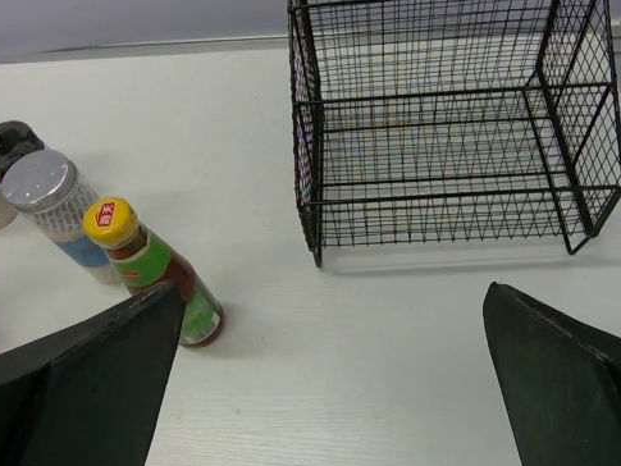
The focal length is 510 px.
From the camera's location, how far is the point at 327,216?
527 mm

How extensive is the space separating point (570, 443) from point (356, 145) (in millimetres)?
497

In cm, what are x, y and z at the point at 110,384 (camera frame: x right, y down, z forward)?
(-4.1, 3.1, 10.6)

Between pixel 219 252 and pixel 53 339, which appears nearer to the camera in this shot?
pixel 53 339

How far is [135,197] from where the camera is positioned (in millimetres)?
580

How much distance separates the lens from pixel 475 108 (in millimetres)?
574

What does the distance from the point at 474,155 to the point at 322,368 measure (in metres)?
0.278

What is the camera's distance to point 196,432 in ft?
1.427

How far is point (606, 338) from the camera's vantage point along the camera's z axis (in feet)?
0.312

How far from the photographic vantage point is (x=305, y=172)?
0.458m

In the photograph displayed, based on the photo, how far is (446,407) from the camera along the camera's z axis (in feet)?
1.362

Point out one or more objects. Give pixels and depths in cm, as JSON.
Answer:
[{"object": "sauce bottle", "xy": [153, 269], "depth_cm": 36.5}]

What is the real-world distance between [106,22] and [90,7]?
2.9 centimetres

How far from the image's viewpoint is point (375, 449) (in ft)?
1.334

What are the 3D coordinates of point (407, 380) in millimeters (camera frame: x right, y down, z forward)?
(84, 126, 431)

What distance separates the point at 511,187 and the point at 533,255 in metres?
0.080

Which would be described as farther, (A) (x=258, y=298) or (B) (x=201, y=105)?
(B) (x=201, y=105)

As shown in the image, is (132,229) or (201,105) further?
(201,105)
